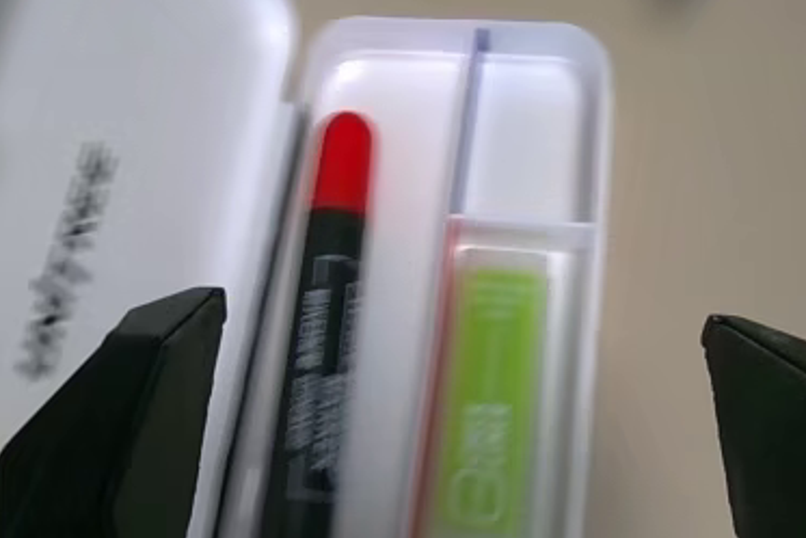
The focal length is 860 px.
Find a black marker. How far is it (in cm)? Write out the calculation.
Pixel: (320, 340)
Edges: (291, 344), (351, 353)
Size in pixels = √((351 − 291)² + (353 − 344)²) = 61 px
Actual size ≈ 1.5 cm
Distance = focal length × actual size / size in pixels = 860 × 1.5 / 61 = 21.1 cm
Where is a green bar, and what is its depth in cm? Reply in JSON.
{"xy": [478, 450], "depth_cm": 20.2}
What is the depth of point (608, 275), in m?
0.225
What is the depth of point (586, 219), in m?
0.229
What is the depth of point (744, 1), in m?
0.248
